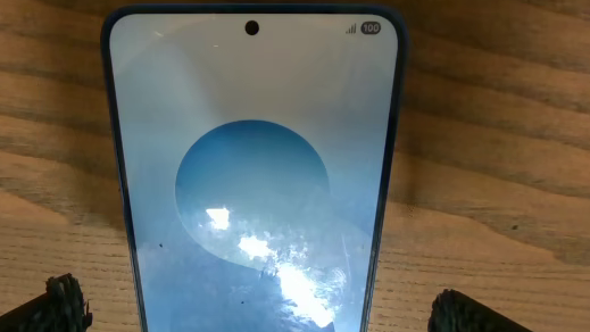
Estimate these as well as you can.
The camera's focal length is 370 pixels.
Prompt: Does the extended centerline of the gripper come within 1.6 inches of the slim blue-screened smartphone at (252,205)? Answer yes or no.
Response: Yes.

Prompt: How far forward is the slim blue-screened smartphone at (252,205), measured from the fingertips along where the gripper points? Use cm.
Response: 2 centimeters.

